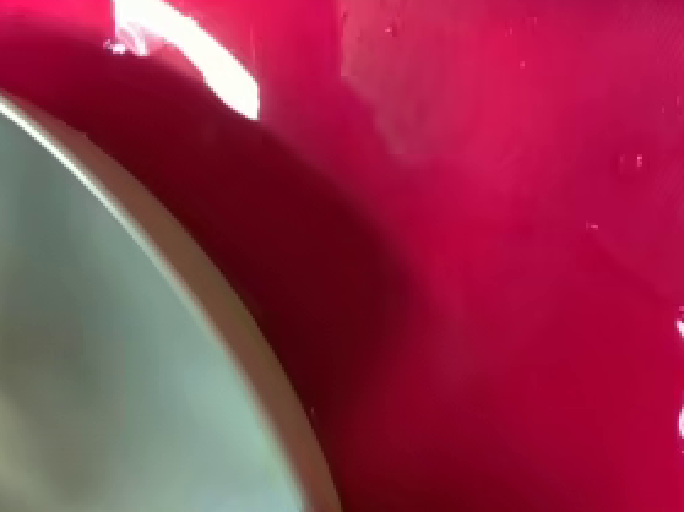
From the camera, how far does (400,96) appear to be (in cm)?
9.7

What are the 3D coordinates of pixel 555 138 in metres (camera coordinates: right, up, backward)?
(0.024, 0.013, -0.090)

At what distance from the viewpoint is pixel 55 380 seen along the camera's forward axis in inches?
4.92

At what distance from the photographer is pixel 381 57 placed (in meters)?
0.097

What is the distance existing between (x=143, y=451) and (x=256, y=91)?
2.22 inches

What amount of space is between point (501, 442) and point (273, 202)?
0.142 feet

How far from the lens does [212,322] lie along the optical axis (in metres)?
0.107

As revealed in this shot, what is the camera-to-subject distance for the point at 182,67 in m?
0.111

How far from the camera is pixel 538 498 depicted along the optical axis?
0.323 feet

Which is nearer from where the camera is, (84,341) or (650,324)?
(650,324)

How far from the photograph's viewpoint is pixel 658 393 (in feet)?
0.294

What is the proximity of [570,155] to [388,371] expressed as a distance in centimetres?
3.6

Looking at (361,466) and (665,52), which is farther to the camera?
(361,466)

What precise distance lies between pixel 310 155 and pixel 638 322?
4.5 cm

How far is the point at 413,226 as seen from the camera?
3.91 inches

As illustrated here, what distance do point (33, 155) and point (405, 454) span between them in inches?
2.73

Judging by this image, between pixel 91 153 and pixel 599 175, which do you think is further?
pixel 91 153

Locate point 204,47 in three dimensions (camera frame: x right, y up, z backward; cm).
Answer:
(-1.9, 2.8, -10.8)

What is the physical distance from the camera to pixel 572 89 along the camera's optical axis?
0.088m

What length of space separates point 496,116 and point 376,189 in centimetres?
1.8

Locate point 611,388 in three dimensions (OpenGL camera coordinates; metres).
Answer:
(0.031, -0.015, -0.092)
